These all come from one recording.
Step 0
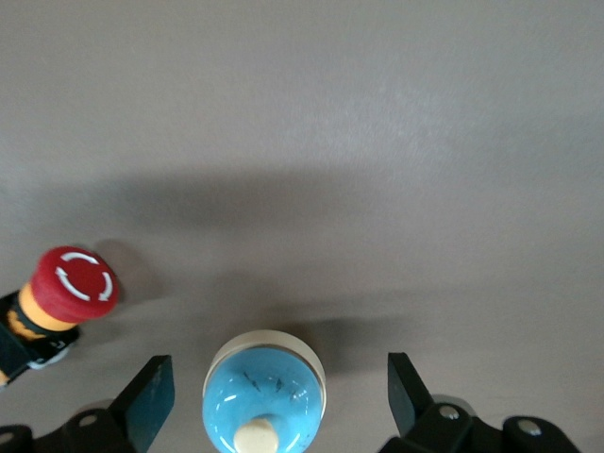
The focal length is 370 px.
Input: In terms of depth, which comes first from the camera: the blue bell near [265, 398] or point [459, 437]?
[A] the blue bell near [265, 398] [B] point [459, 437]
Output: B
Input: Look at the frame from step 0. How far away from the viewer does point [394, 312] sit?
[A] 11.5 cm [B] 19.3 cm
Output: B
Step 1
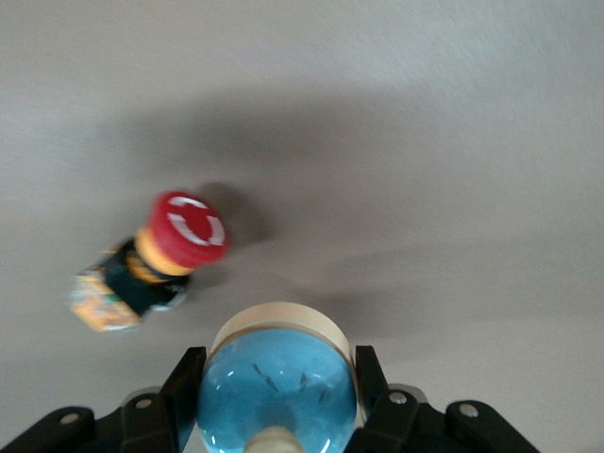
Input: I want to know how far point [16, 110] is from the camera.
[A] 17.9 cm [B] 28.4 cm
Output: A
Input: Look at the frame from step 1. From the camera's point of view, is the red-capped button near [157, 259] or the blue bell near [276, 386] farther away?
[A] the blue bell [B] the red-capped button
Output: B
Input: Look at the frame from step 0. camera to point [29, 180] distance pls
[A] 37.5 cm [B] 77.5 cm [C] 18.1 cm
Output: C
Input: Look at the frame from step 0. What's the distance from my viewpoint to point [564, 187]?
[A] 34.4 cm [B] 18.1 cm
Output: B
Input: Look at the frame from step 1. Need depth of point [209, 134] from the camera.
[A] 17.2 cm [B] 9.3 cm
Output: A
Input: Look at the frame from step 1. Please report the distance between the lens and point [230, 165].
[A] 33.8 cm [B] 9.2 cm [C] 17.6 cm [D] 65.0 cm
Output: C
